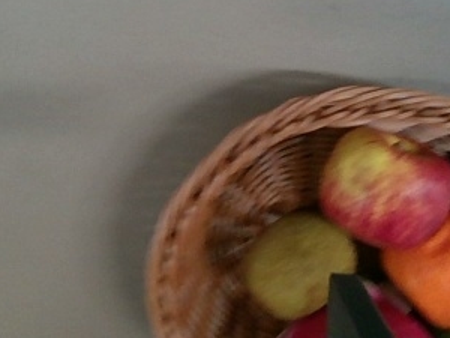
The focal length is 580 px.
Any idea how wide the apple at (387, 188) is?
Probably around 73 mm.
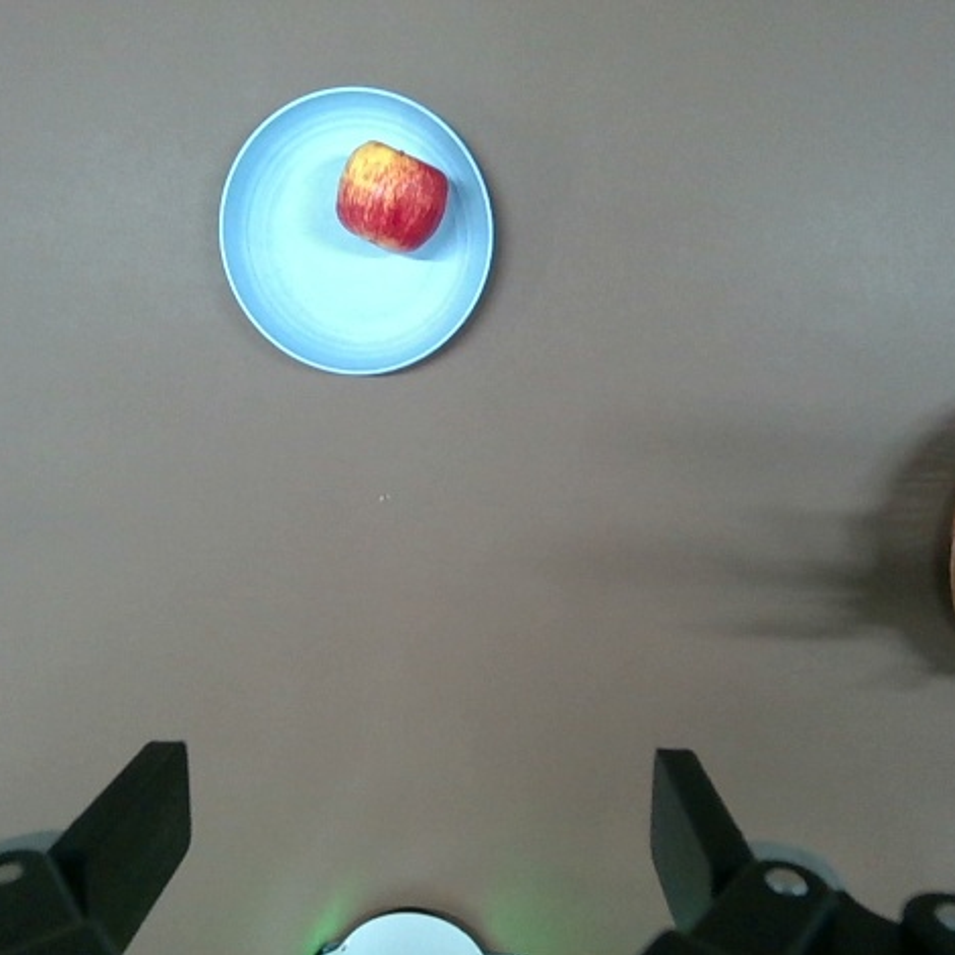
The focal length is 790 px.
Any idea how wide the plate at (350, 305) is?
Probably around 199 mm.
